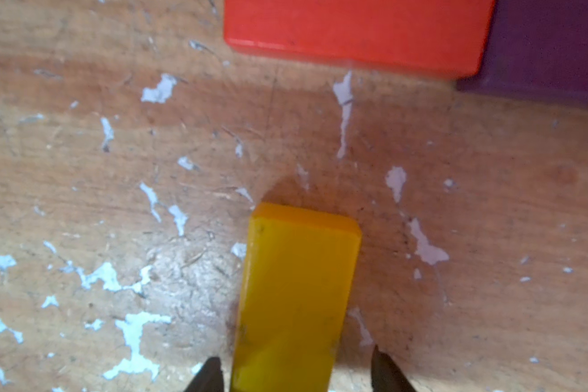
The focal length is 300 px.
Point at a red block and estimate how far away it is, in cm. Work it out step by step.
Location: (350, 2)
Opposite edges: (225, 8), (491, 8)
Apparent size = 491 - 225 = 266 px
Real size: about 5.9 cm
Depth = focal length * real size / apparent size = 300 * 5.9 / 266 = 6.7 cm
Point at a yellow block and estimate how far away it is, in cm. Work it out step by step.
Location: (302, 245)
Opposite edges: (236, 338), (335, 352)
Apparent size = sqrt((335 - 236)^2 + (352 - 338)^2) = 100 px
Real size: about 2.8 cm
Depth = focal length * real size / apparent size = 300 * 2.8 / 100 = 8.4 cm
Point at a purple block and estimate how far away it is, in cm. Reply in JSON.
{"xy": [583, 43], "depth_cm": 6.6}
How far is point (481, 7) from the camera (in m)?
0.066
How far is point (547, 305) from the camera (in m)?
0.096
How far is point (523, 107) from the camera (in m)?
0.083
